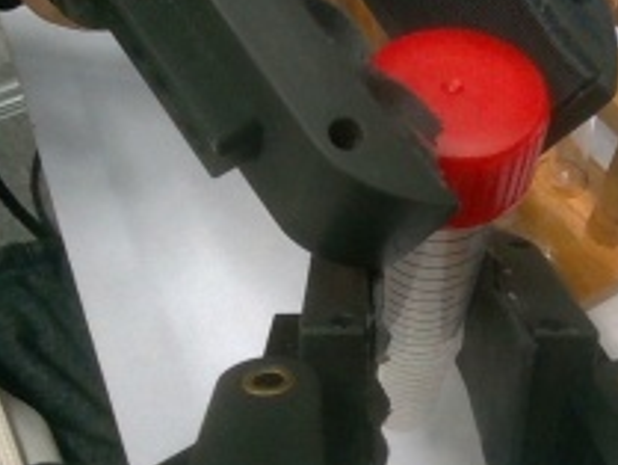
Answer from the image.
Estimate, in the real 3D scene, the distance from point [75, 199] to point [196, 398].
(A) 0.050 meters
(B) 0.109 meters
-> B
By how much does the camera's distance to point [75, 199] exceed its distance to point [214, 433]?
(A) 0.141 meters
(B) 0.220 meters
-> B
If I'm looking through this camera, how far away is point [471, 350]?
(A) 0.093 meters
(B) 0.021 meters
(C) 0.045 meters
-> A
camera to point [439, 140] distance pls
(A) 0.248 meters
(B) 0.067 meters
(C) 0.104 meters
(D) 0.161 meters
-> B
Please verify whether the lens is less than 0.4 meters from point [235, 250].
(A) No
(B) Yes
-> B
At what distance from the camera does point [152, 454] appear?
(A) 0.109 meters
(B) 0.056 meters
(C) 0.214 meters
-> C
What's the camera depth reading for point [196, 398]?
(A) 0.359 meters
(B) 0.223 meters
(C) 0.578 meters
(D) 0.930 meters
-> B
